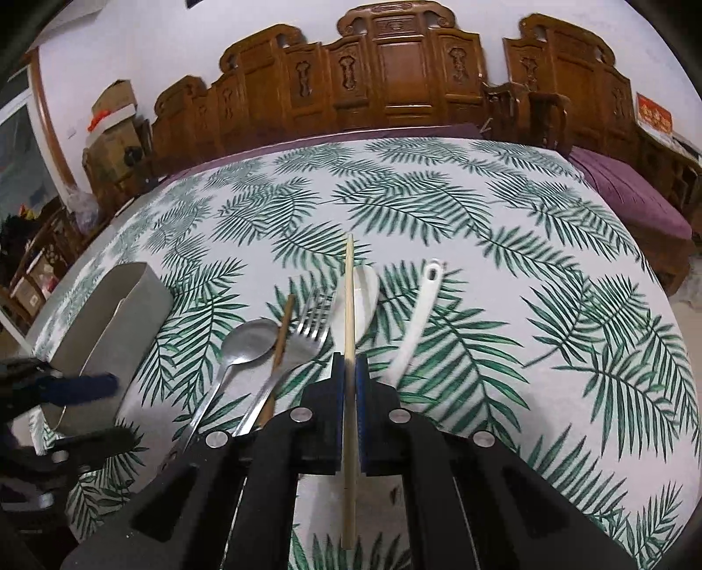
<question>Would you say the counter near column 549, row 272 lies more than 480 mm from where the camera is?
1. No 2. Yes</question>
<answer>1</answer>
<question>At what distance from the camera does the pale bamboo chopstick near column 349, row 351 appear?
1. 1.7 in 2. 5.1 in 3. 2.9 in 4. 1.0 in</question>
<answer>2</answer>
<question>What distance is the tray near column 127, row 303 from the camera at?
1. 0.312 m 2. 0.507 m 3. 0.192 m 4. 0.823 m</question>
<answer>3</answer>
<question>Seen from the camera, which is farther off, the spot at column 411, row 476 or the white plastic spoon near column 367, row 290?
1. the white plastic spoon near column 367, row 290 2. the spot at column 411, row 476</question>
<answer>1</answer>
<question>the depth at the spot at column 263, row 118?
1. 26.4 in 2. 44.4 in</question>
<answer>2</answer>
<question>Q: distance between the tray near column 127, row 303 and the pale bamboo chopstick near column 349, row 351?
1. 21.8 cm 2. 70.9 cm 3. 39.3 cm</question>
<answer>1</answer>
